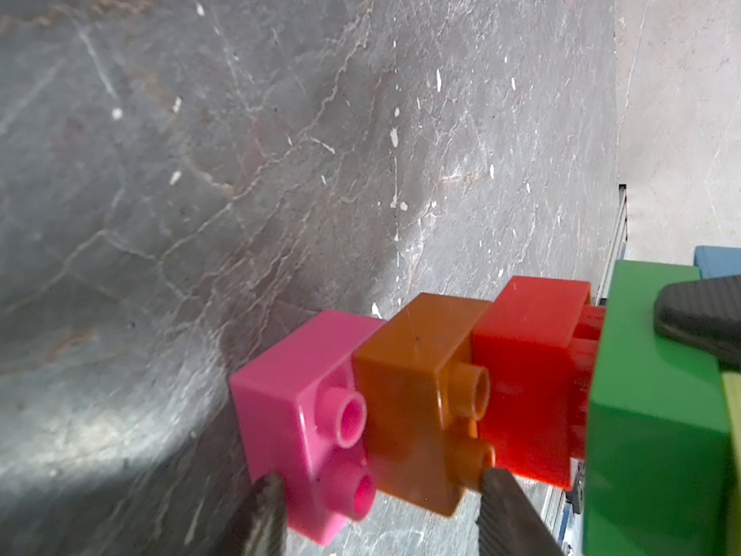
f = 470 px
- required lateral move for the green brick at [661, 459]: right
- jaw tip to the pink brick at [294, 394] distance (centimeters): 3.3
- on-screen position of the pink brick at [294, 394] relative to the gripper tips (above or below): above
